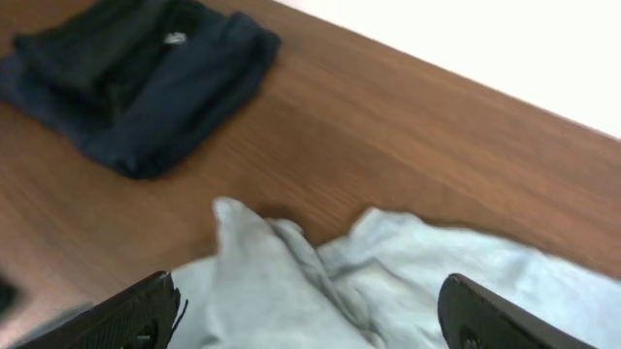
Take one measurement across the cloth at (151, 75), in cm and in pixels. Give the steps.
True size ~ 21.4 cm
Endpoints: (67, 21), (222, 121)
Size in pixels = sqrt((222 - 67)**2 + (121 - 21)**2) = 184 px
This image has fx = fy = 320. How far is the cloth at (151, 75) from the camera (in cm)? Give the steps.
Depth = focal length * true size / size in pixels = 320 * 21.4 / 184 = 37.2 cm
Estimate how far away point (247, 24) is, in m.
0.377
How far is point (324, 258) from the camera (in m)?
0.283
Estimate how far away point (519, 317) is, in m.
0.065
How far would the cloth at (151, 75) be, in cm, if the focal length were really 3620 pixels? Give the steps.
Depth = focal length * true size / size in pixels = 3620 * 21.4 / 184 = 421.0 cm
